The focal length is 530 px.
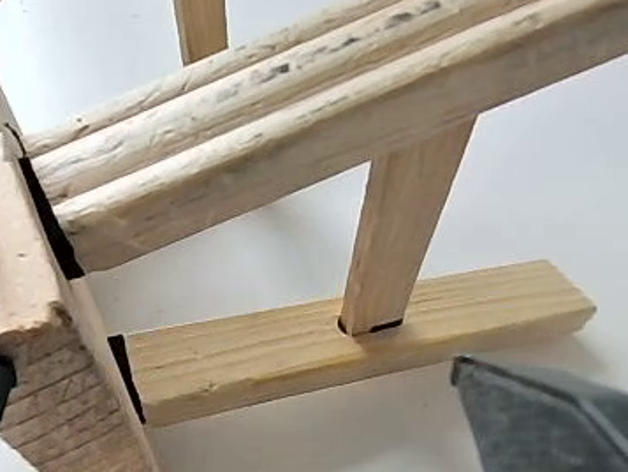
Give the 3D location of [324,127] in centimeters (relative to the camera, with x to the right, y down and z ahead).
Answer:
(0.2, -2.0, 10.9)

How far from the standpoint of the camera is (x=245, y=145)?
105 millimetres

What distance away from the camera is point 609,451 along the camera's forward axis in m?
0.06

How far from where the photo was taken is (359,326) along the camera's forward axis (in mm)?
214

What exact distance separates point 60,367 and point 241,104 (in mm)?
60

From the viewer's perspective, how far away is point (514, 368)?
0.281 ft

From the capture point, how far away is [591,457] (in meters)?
0.06

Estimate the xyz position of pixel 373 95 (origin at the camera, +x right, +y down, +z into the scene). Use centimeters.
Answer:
(1.1, -2.6, 11.0)

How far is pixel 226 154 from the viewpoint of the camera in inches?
4.13

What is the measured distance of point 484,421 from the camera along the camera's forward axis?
0.296 feet

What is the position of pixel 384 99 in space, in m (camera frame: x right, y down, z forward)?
(0.013, -0.025, 0.111)

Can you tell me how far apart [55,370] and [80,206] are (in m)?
0.04

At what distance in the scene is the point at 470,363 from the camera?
96 millimetres

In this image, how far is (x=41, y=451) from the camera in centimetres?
9.8
